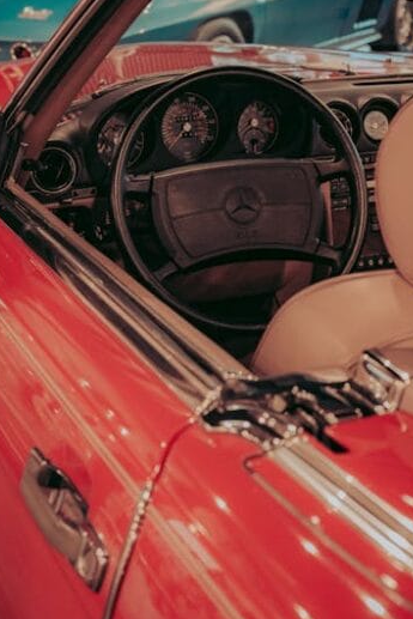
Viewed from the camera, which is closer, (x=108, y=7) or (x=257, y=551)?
(x=257, y=551)

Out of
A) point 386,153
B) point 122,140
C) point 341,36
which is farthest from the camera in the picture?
point 341,36

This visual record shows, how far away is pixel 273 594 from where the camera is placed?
906 mm

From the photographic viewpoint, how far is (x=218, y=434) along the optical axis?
108cm

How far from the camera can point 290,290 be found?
2.37m

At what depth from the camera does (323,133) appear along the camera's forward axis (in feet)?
7.92

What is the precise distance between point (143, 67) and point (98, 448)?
1822 millimetres

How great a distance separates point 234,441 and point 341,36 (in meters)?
5.44

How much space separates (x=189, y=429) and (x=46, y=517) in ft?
0.74

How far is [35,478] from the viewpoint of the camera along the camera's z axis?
4.13 feet

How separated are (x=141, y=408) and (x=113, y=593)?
19 centimetres

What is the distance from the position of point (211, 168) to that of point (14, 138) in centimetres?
51

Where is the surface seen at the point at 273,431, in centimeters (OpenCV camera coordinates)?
(6, 11, 106)

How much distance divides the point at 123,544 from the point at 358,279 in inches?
24.3

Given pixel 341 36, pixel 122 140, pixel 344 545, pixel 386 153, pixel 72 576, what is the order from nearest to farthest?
pixel 344 545 → pixel 72 576 → pixel 386 153 → pixel 122 140 → pixel 341 36

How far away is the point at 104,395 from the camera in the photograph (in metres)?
1.21

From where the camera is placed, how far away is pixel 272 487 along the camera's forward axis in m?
0.99

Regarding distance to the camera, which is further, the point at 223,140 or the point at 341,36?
the point at 341,36

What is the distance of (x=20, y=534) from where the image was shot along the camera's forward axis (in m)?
1.31

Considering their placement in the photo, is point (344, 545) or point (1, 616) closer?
point (344, 545)

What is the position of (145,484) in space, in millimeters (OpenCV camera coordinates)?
(-59, 166, 1072)

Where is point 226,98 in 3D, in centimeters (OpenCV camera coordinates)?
(4, -46, 239)

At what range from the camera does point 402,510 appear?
952mm
